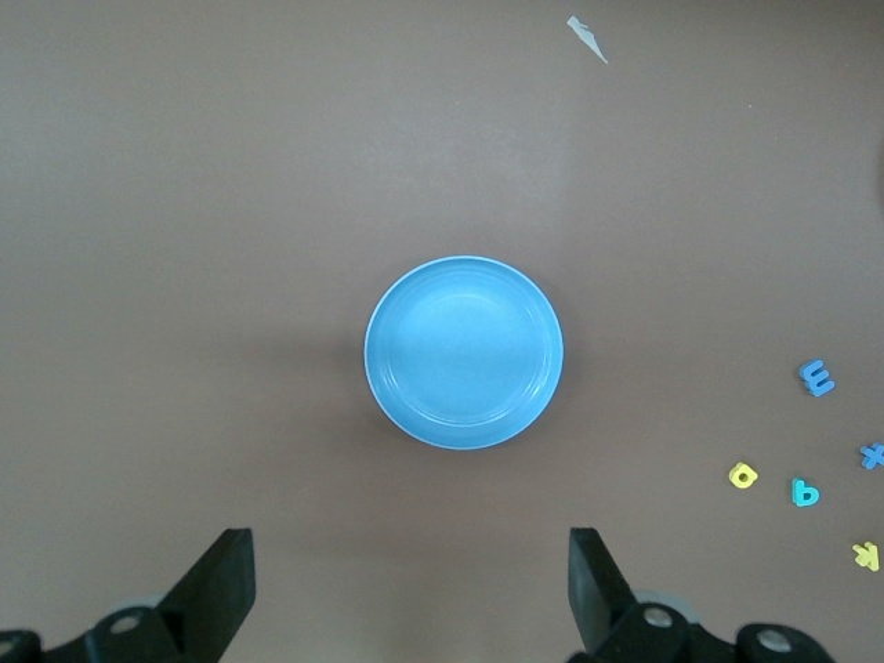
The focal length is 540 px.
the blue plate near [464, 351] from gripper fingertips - 390 millimetres
